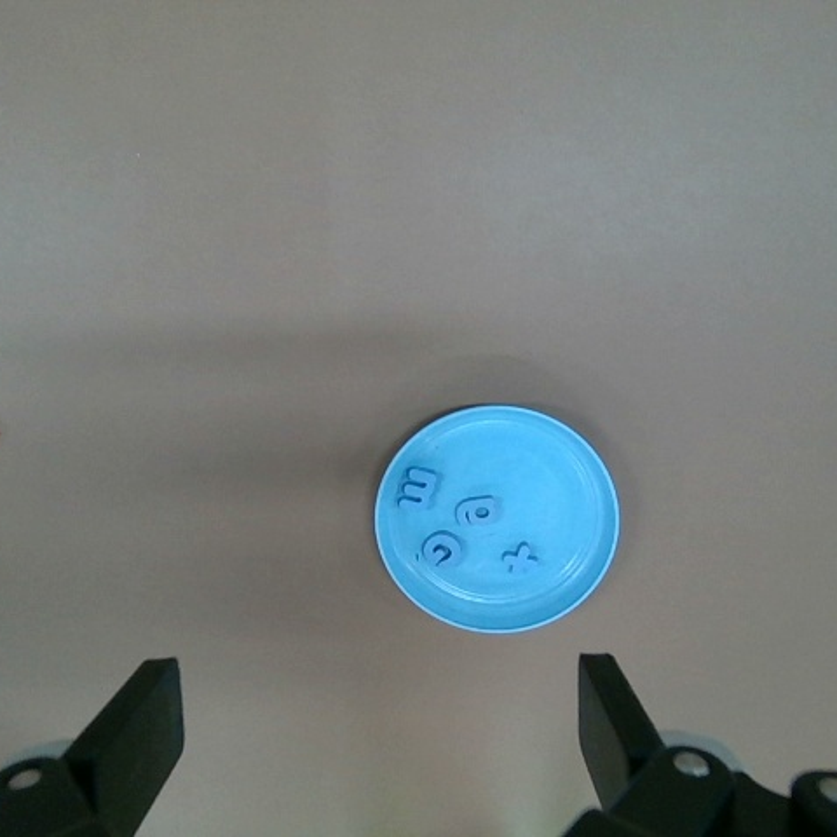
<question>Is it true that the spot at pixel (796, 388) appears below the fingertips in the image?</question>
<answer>No.</answer>
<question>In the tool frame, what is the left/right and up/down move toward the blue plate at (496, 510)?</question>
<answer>Right by 2.9 inches, then down by 2.4 inches.</answer>
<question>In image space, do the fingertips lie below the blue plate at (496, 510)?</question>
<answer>Yes.</answer>
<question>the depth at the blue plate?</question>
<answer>22.3 inches.</answer>
